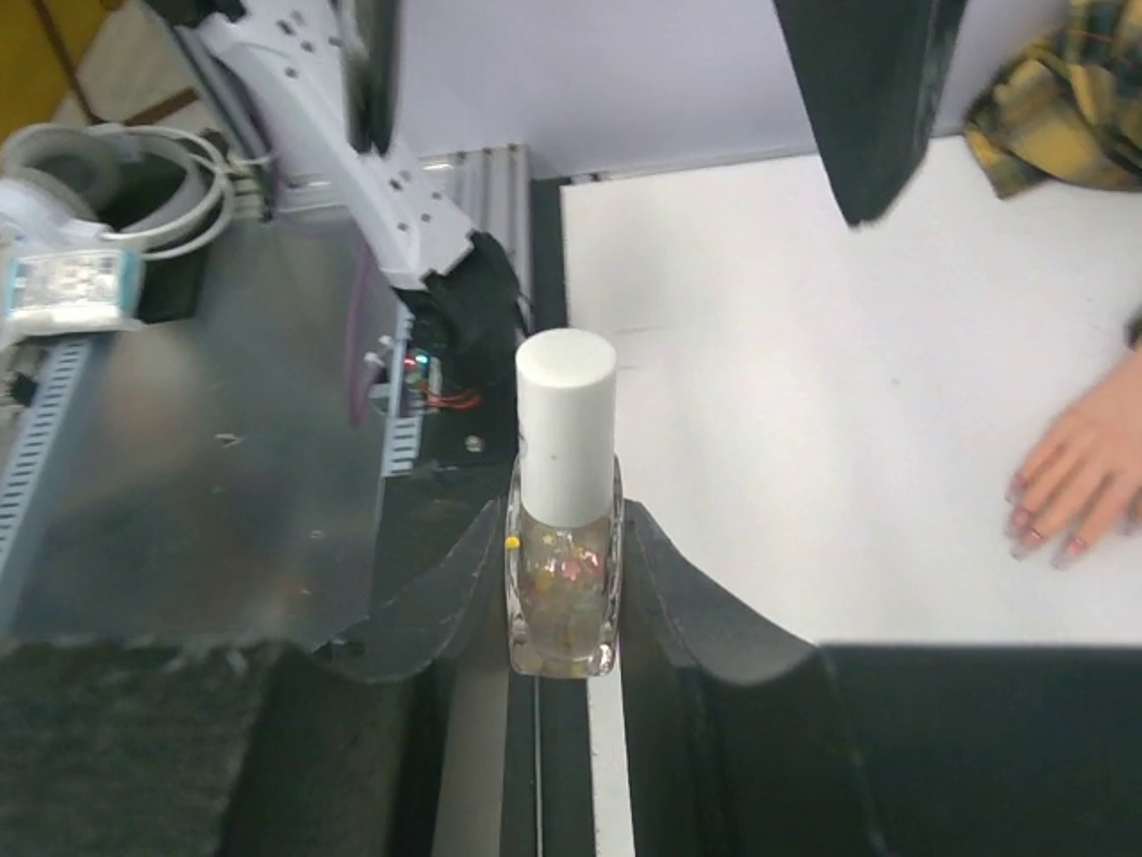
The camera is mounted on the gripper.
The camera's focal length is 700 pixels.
**Question:** in the picture, is the bottle down or up relative to the white cylindrical cap at <564, 366>?
**Answer:** down

**Question:** Is the white cylindrical cap at <564, 366> over 40 mm across? True or false?
**Answer:** False

